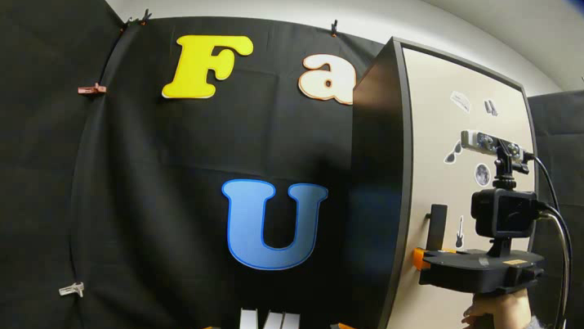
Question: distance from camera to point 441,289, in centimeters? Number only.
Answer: 37.5

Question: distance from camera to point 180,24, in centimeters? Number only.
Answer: 79.6

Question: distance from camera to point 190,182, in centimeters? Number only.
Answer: 73.3

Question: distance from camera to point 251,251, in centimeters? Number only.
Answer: 74.1

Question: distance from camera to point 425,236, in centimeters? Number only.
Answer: 38.7

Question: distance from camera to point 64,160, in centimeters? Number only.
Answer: 54.9

